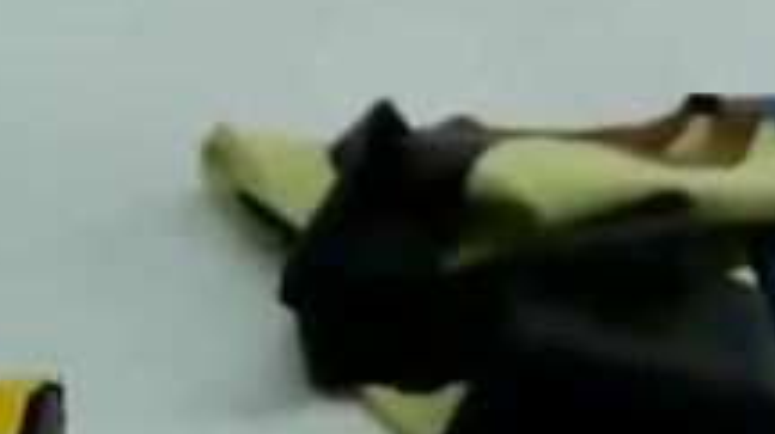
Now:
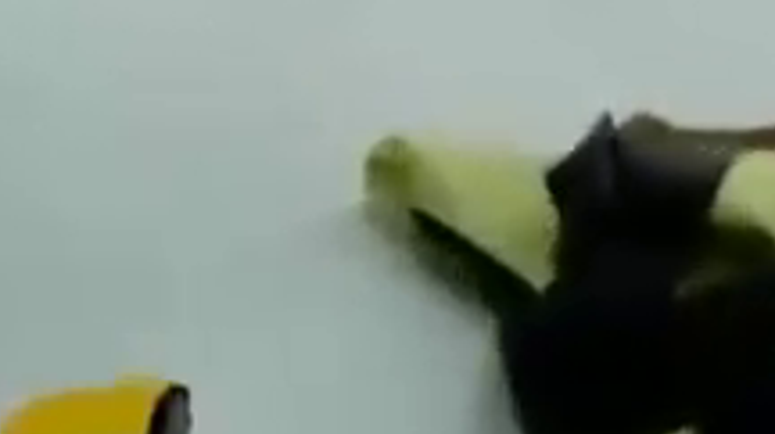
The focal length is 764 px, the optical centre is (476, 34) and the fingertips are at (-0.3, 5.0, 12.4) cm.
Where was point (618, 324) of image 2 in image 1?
[383, 286]
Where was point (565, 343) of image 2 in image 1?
[335, 295]
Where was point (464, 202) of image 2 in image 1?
[276, 183]
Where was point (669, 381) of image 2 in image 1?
[432, 339]
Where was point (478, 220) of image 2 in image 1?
[289, 200]
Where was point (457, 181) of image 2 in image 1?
[270, 163]
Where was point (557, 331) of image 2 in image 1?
[319, 287]
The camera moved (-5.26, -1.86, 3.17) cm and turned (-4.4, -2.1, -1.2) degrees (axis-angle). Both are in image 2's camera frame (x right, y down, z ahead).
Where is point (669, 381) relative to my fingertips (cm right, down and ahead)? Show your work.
Same point in image 1: (432, 339)
Lens distortion: too large to triangulate
Depth ~ 17.4 cm
Right of the camera ~ 4.9 cm
Down from the camera ~ 8.8 cm
From the fingertips = (right, down, depth) - fingertips = (4.9, 8.8, 17.4) - (-0.3, 5.0, 12.4) = (5.2, 3.8, 5.0) cm
Between the fingers? no
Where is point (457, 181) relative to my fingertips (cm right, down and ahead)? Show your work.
Same point in image 1: (270, 163)
Lens distortion: small
With the camera's turn undone = (270, 163) rotated by (4.4, 2.1, 1.2) degrees = (300, 98)
Disparity in x = 300 - 457 = -157 px
Pixels from centre = 300 - 476 = -176 px
Depth = (focal length * move right - pixels from centre * move ahead) / disparity = (764 * (-5.26) - (-176) * 3.17) / (-157) = (-4018.64 - (-557.92)) / (-157) = -3460.72 / (-157) = 22.0 cm
Right of the camera = (x - centre x) * depth / focal length = (457 - 476) * 22.0 / 764 = -0.5 cm
Down from the camera = (y - centre y) * depth / focal length = (181 - 34) * 22.0 / 764 = 4.2 cm
From the fingertips = (right, down, depth) - fingertips = (-0.5, 4.2, 22.0) - (-0.3, 5.0, 12.4) = (-0.2, -0.8, 9.6) cm
Between the fingers? no
